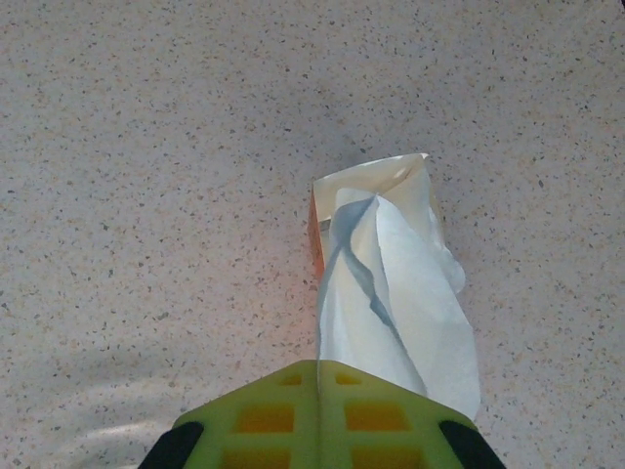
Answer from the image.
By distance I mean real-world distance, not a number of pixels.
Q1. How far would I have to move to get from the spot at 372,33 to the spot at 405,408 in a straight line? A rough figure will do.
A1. That's roughly 12 in.

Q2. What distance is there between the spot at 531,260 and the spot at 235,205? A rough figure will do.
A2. 8 in

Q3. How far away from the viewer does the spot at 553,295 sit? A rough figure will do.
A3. The camera is 11 in from the spot at 553,295.

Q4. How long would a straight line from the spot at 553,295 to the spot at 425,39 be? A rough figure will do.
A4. Somewhere around 9 in.

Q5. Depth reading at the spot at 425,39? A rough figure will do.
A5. Maybe 12 in.

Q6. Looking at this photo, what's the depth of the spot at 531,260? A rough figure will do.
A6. Somewhere near 11 in.

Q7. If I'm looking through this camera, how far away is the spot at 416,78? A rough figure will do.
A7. About 12 in.

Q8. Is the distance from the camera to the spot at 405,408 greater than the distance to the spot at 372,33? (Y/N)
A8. N

